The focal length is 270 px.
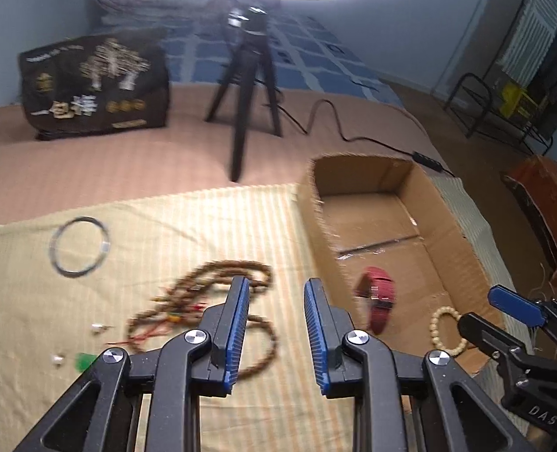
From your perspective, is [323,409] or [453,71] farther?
[453,71]

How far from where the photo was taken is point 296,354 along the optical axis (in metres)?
0.221

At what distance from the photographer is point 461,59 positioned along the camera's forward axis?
1.430m

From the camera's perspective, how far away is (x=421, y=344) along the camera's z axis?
0.788 ft

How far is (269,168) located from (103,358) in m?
0.316

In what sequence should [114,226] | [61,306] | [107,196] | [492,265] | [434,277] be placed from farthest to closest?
[492,265] → [434,277] → [107,196] → [114,226] → [61,306]

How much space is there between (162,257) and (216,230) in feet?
0.204

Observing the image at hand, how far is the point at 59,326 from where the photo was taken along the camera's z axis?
17.8cm

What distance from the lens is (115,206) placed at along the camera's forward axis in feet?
0.860

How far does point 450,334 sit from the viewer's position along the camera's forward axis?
251 millimetres

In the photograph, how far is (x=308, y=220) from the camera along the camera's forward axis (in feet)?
0.920

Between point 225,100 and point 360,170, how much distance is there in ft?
0.874

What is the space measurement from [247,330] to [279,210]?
5.46 inches

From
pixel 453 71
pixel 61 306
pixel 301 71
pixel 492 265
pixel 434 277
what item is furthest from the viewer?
pixel 453 71

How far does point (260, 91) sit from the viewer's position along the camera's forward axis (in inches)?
18.22

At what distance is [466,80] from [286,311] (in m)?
2.175

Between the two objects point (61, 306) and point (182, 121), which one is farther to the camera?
point (182, 121)

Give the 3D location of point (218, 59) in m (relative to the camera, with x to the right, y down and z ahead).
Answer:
(-0.142, -0.397, 0.555)

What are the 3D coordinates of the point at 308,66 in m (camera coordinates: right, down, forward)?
(0.079, -0.416, 0.626)

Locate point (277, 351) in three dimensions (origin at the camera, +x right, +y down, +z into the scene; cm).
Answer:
(0.0, 10.9, 21.9)

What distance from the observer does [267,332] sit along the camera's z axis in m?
0.228

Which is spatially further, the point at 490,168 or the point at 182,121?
the point at 490,168

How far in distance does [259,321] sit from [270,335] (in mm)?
16
